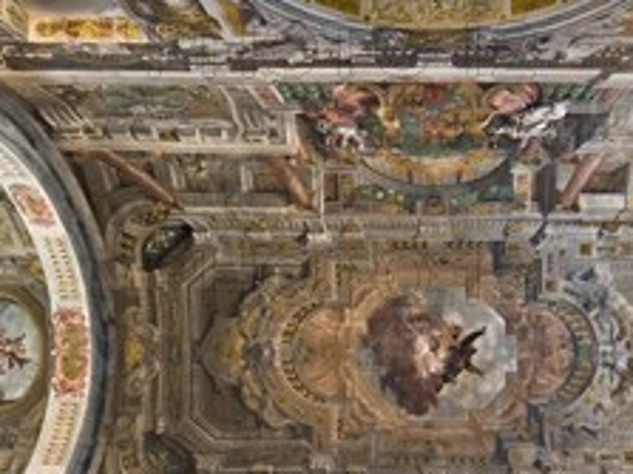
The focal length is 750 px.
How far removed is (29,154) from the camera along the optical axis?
11496 mm

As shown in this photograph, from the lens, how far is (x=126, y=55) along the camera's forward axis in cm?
1031

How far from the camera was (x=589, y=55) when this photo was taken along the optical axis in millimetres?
9446

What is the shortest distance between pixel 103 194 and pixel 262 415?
497 centimetres

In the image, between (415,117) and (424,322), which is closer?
(415,117)

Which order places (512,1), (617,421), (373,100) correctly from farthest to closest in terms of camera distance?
1. (617,421)
2. (373,100)
3. (512,1)

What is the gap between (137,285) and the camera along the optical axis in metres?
14.0

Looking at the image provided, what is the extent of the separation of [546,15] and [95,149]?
23.0 feet

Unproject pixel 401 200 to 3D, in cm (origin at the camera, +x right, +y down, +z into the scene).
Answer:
(158, -61, 1351)

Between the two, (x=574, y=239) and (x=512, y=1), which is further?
(x=574, y=239)

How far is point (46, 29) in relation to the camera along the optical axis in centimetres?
1032

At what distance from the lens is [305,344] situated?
15165 mm

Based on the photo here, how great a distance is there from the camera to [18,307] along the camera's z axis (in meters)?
14.1

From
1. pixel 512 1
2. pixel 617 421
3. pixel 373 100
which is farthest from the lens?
pixel 617 421

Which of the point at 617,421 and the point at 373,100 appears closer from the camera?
the point at 373,100

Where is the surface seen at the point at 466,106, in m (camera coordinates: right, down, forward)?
(2.26, -1.87, 11.21)

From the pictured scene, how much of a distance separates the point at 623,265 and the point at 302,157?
6742 mm

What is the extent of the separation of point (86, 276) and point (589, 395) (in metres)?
9.48

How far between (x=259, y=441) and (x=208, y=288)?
3.15 metres

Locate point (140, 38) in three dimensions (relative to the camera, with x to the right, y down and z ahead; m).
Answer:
(-2.06, -2.34, 10.08)

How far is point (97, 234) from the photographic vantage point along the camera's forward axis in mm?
13015

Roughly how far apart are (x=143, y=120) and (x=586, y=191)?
24.0ft

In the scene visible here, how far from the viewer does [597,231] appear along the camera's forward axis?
533 inches
